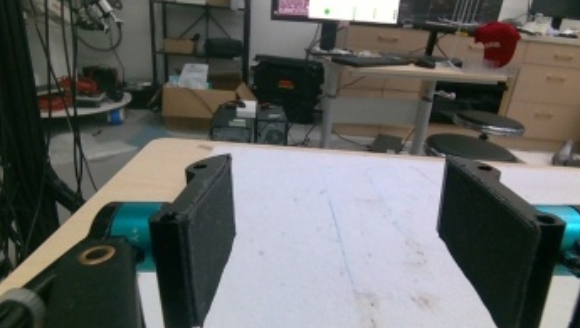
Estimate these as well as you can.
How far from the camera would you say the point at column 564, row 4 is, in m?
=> About 2.778m
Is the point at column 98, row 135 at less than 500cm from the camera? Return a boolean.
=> True
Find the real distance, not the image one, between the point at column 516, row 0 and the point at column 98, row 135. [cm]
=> About 323.4cm
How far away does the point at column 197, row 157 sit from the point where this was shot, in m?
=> About 0.472m
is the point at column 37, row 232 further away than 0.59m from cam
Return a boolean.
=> True
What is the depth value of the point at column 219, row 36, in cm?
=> About 314.7cm
